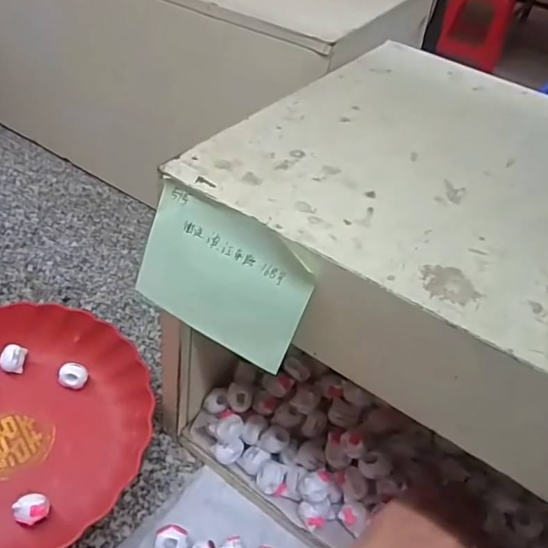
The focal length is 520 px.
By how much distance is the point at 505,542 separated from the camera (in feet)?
1.34

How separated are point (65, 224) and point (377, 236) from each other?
0.53 m

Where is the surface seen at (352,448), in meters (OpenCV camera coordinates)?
(0.059, 0.135, 0.400)

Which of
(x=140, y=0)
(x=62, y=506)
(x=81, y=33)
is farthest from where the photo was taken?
(x=81, y=33)

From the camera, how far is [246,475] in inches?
16.74

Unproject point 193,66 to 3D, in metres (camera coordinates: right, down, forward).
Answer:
(-0.090, -0.229, 0.569)

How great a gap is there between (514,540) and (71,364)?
405 mm

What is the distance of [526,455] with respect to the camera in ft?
0.76

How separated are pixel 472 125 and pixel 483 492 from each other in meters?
0.28

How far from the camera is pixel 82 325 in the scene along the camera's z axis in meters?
0.50

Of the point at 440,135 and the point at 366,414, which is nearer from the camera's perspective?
the point at 440,135

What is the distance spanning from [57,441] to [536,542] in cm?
40.0

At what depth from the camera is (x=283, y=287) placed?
0.26 metres

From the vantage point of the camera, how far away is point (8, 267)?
59.7 centimetres

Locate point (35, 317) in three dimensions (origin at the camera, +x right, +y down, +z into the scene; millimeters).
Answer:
(-240, 44, 499)

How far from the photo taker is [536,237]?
0.27 meters

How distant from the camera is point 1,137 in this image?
0.81 m

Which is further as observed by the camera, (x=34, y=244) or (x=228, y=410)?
(x=34, y=244)

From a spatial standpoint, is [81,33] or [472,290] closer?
[472,290]

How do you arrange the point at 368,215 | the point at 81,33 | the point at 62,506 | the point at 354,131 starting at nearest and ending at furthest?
the point at 368,215, the point at 354,131, the point at 62,506, the point at 81,33

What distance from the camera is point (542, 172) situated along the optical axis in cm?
32.2

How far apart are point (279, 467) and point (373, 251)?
0.24 metres
